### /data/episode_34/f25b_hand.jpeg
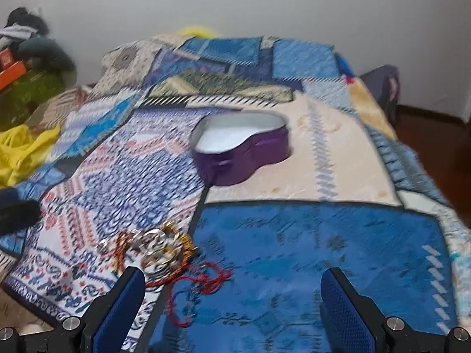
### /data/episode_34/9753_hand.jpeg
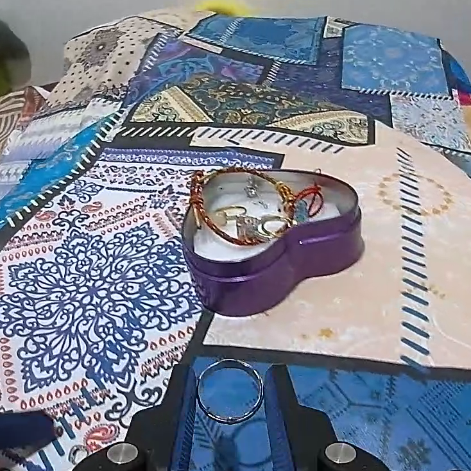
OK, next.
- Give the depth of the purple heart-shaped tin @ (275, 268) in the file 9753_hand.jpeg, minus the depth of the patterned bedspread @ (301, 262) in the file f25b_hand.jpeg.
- 0.03 meters
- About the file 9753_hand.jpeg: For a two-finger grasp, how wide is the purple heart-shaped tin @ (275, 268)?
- 0.09 meters
